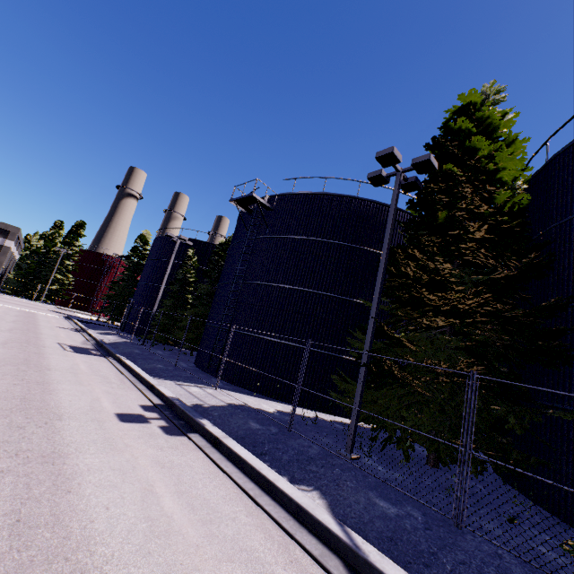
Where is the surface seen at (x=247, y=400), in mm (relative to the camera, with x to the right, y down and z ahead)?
(-1803, 5127, 12969)

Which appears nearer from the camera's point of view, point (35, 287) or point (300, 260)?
point (300, 260)

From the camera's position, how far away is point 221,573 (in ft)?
11.3

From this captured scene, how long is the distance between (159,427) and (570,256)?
13588 millimetres

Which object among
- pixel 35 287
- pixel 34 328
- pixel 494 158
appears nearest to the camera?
pixel 494 158

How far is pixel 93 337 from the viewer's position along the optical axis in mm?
20750

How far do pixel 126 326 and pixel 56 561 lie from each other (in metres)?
35.1

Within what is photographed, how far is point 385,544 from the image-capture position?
4895 mm

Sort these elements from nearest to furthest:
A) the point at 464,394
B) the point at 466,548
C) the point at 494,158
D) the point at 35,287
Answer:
1. the point at 466,548
2. the point at 464,394
3. the point at 494,158
4. the point at 35,287

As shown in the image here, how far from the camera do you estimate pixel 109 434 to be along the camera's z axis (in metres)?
6.38

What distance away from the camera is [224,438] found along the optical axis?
7090 millimetres

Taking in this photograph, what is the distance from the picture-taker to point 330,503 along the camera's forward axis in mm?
5922

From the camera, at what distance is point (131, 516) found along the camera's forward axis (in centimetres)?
402

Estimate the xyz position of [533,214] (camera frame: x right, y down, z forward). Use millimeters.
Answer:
(10106, -2964, 11781)

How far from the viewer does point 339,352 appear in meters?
15.2

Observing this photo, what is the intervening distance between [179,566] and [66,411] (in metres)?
5.54

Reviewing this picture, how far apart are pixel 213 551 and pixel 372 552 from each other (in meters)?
2.24

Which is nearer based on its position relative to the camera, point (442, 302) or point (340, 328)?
point (442, 302)

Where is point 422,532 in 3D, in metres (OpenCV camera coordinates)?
(2.52, 4.55, 5.33)

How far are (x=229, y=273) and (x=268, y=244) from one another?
4008 millimetres

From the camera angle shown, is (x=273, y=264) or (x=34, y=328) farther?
(x=34, y=328)

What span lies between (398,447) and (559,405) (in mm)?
4885

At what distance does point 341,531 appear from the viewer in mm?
4398
